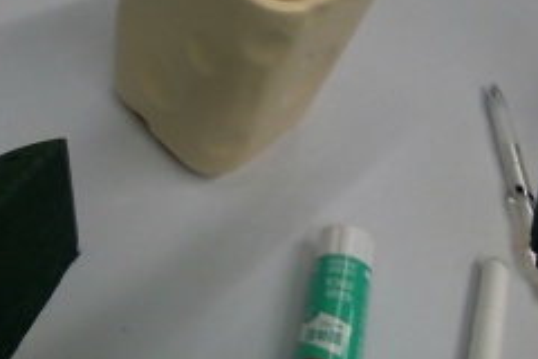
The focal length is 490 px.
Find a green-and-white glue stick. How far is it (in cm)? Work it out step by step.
Location: (332, 313)
Opposite edges: (306, 308), (366, 315)
Span in pixels = √((366 - 306)² + (315 - 308)²) = 60 px
Physical span ≈ 2.4 cm
Distance from the camera = focal length × physical span / span in pixels = 490 × 2.4 / 60 = 19.6 cm
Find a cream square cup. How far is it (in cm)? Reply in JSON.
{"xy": [247, 1], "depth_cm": 15.0}
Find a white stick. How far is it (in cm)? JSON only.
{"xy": [487, 328], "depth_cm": 22.0}
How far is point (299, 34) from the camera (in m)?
0.161
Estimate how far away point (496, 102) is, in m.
0.324
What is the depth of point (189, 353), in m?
0.189
